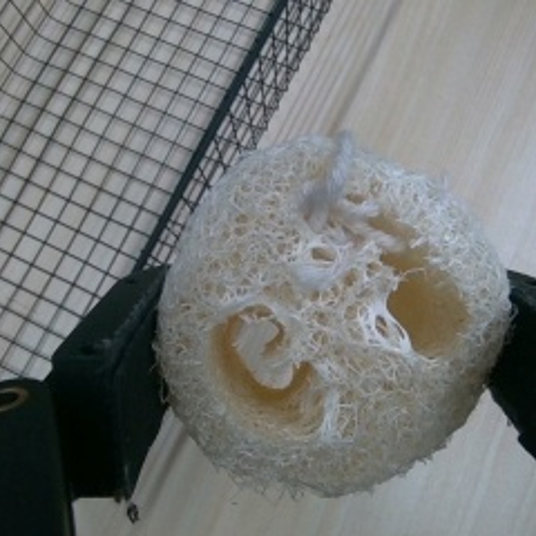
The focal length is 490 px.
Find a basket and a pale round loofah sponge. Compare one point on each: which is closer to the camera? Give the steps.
Basket: pixel (32, 126), depth ≈ 26.8 cm
Pale round loofah sponge: pixel (333, 307), depth ≈ 6.8 cm
Compare the depths: 6.8 < 26.8
Closer: pale round loofah sponge
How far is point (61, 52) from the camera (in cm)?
27.6
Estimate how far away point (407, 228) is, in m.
0.069
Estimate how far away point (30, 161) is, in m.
0.264
